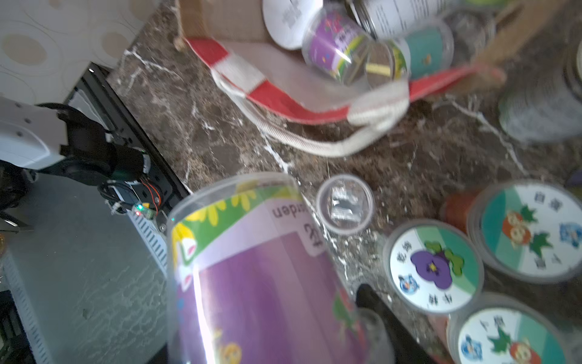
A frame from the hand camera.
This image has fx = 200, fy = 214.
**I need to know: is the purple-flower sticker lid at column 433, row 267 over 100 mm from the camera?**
Yes

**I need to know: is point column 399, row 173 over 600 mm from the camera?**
No

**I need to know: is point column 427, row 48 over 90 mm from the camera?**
Yes

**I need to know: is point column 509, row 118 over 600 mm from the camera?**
No

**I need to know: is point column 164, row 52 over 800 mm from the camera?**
No

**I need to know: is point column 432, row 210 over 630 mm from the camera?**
No

